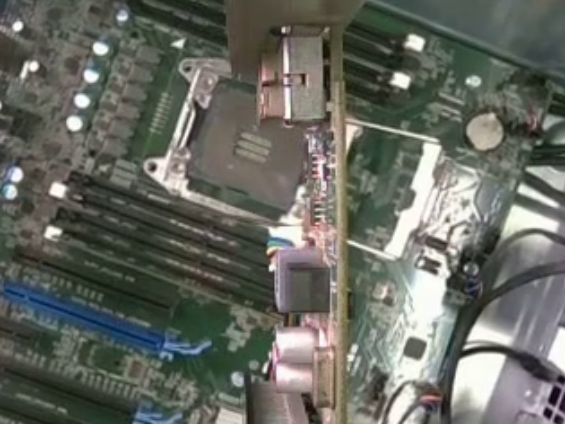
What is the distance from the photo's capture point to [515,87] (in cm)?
38.8

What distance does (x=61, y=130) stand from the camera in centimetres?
37.3

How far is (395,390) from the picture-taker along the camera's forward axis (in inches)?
15.25

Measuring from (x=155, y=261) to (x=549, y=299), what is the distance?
223 mm

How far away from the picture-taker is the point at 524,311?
0.405 meters

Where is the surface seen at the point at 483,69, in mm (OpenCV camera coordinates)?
(107, -76, 387)

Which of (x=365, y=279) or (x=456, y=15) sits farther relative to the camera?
(x=365, y=279)

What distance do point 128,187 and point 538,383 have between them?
257 mm

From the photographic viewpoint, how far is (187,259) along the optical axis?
0.375 meters

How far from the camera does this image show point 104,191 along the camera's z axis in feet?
1.224

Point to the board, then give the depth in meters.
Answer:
(95,169), 0.374 meters

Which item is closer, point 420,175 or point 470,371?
point 420,175

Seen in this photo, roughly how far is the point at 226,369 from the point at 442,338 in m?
0.119

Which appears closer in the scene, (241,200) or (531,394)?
(241,200)

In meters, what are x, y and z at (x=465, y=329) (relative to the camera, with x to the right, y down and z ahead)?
(0.098, 0.064, 0.382)

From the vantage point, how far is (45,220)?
37.2cm

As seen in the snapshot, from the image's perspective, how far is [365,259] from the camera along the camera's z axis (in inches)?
15.13

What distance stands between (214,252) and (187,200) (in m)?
0.031
